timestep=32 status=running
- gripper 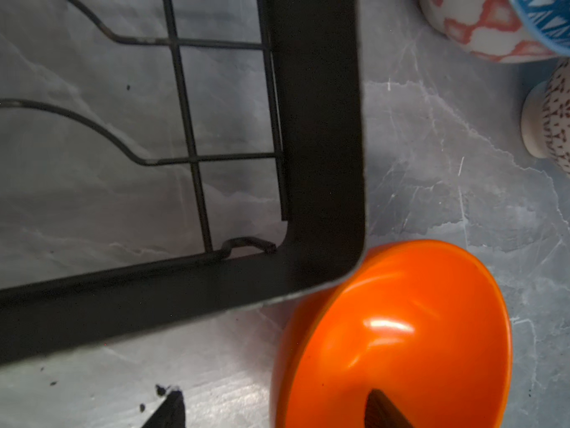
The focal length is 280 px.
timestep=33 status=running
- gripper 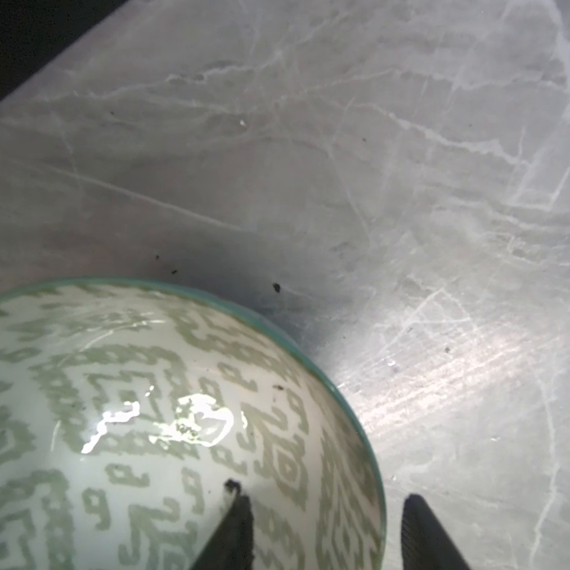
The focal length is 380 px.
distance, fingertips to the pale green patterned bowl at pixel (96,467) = 91 mm.
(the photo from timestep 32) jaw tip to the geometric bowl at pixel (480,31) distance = 167 mm.
